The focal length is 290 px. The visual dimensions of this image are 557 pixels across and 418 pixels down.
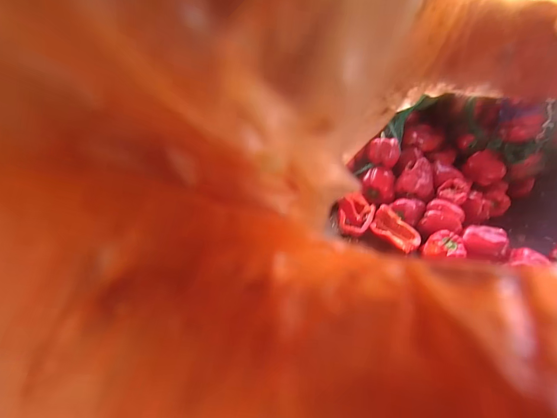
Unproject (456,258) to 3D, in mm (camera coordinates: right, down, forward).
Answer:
(356, 98, 583)

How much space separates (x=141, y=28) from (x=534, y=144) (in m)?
0.949

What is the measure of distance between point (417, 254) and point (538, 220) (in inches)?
16.69

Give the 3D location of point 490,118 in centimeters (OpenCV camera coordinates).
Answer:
(54.9, -23.3, 75.6)

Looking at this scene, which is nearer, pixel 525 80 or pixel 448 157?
pixel 525 80

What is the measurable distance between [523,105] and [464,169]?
0.187 m

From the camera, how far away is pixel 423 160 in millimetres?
724

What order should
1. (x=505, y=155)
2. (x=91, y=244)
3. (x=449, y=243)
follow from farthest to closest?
(x=505, y=155) > (x=449, y=243) > (x=91, y=244)

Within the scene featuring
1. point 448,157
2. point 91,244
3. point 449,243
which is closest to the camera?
point 91,244

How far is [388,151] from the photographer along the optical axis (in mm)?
695

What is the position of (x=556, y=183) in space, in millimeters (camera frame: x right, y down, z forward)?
(764, -71, 805)

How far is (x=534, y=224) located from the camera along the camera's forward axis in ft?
2.544

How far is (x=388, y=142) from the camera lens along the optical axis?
69.2cm

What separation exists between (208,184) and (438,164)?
592mm

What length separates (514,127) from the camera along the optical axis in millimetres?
720

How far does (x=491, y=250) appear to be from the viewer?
61.0 cm

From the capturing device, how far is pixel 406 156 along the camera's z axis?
2.518ft

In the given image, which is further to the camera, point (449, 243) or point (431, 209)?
point (431, 209)

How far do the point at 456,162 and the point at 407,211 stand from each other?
276 millimetres

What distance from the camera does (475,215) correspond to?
27.35 inches

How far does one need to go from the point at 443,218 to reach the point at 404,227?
85 mm

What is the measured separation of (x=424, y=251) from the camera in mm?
620

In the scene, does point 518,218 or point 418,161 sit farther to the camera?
point 518,218
